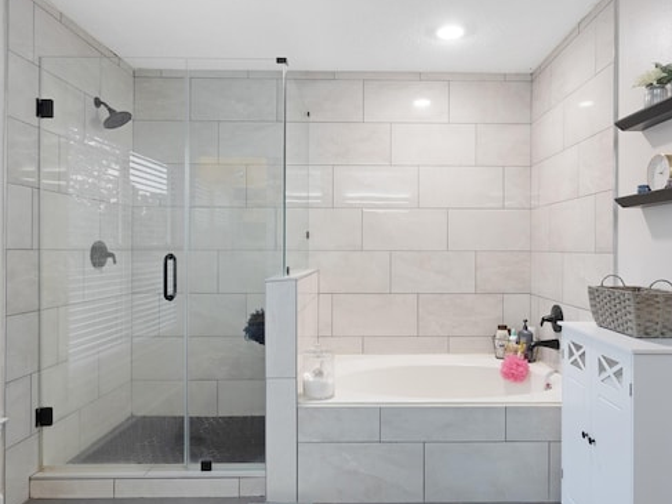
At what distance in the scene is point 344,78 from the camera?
349cm

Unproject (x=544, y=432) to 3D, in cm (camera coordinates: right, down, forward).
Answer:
(102, 88, 243)

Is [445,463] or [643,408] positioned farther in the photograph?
[445,463]

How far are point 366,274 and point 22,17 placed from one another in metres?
2.37

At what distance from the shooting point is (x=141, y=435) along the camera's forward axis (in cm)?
263

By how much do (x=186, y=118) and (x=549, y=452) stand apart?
7.94ft

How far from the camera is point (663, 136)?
1.91 m

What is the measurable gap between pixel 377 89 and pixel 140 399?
2.42m

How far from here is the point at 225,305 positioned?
2572 mm

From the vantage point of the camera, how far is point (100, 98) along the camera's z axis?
8.65 ft

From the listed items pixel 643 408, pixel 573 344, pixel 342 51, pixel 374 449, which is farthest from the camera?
pixel 342 51

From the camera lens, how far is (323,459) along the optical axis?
97.5 inches

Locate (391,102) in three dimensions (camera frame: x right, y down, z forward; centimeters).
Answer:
(39, -104, 348)

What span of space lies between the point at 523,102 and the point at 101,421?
3235 millimetres

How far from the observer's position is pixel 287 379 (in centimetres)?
248

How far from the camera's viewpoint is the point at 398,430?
2.47 m

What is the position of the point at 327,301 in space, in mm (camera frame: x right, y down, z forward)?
(-54, 342, 3524)

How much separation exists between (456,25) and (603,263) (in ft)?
4.82

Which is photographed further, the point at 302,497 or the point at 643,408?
the point at 302,497

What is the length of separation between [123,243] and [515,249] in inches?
97.2

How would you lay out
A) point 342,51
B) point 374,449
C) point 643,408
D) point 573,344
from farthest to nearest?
1. point 342,51
2. point 374,449
3. point 573,344
4. point 643,408

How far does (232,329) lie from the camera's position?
2.58 m

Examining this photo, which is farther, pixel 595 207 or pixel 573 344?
pixel 595 207
